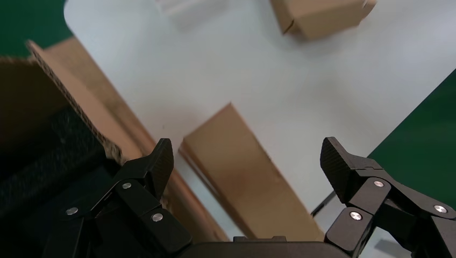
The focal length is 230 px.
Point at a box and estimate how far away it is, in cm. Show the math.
Pixel: (319, 18)
Endpoints: (277, 19), (361, 19)
Span in pixels = 361 - 277 = 84 px
True span: about 18.2 cm
Distance from the camera = focal length * true span / span in pixels = 230 * 18.2 / 84 = 49.8 cm
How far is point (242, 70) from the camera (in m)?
0.466
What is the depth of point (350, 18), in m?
0.484
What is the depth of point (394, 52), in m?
0.542
